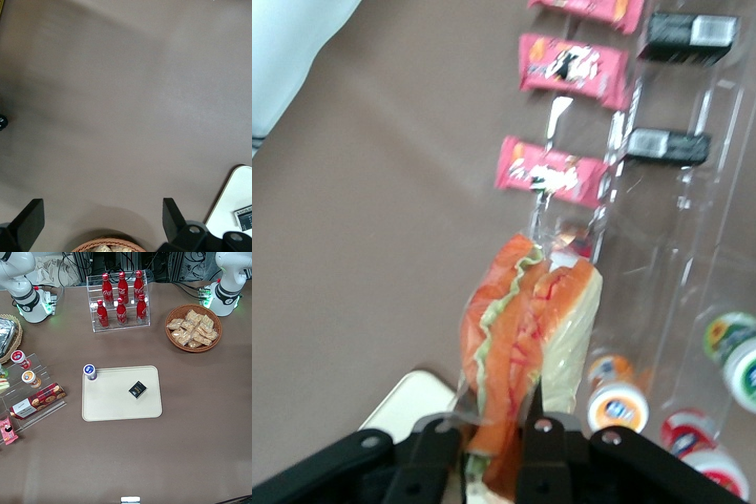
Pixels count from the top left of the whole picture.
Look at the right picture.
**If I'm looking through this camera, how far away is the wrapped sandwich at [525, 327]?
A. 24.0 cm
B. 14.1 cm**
B.

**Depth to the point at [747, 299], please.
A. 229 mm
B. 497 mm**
B.

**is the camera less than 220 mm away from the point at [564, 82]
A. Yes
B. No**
B.

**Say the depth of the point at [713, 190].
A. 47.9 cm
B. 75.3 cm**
A.

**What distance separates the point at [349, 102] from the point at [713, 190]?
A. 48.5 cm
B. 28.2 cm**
A.

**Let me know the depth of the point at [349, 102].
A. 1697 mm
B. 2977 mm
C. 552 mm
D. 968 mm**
C.

